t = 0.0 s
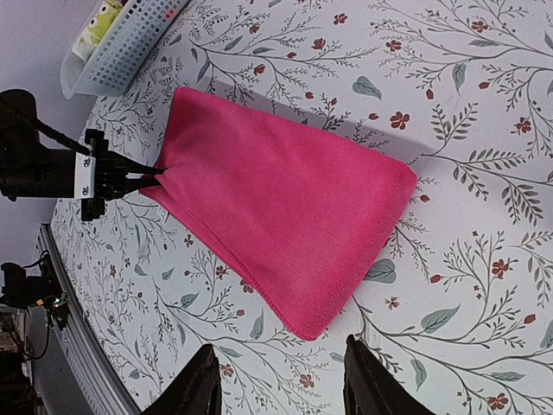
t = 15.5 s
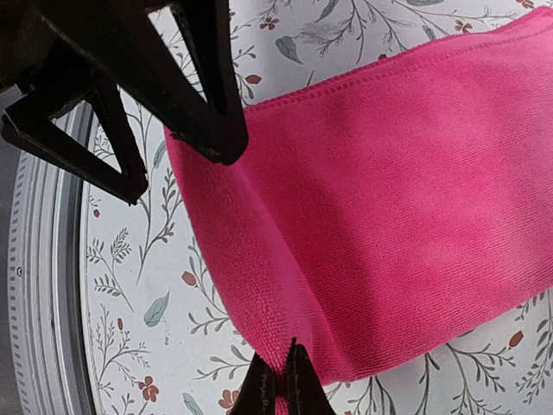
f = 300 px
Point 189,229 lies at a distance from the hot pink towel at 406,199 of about 12 centimetres.
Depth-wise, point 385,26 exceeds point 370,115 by 2 centimetres.
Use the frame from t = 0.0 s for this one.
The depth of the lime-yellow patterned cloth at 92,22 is 43 centimetres.
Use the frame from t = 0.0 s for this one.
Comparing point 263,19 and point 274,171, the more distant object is point 263,19.
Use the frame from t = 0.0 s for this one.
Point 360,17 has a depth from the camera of 26 centimetres.
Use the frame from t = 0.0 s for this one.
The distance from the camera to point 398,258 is 21 centimetres.
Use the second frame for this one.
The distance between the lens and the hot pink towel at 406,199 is 13 centimetres.
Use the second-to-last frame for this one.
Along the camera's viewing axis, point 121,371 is 36 centimetres out.
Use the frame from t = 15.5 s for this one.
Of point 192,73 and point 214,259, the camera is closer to point 214,259.
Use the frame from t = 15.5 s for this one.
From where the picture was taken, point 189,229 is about 17 centimetres away.
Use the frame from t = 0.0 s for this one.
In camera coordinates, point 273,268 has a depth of 24 centimetres.
